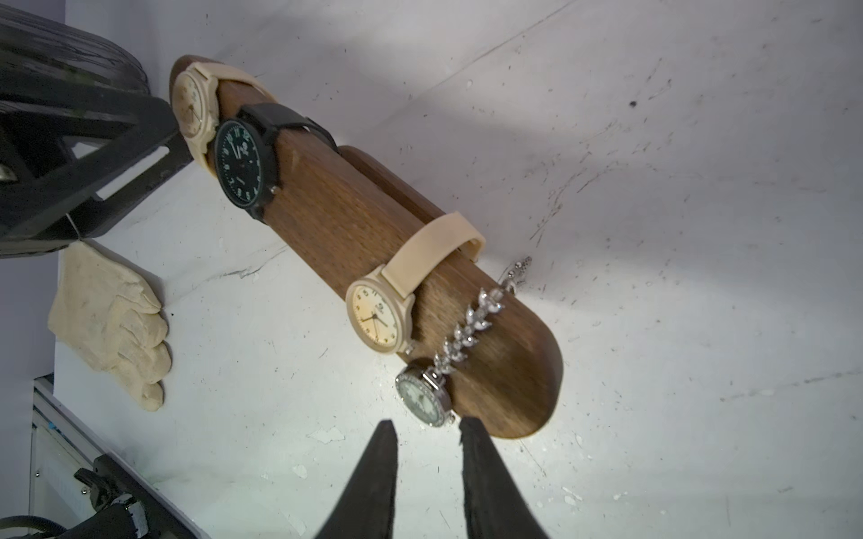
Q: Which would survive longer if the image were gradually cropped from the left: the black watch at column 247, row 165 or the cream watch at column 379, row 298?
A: the cream watch
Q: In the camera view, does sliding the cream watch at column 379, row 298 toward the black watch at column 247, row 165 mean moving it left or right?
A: left
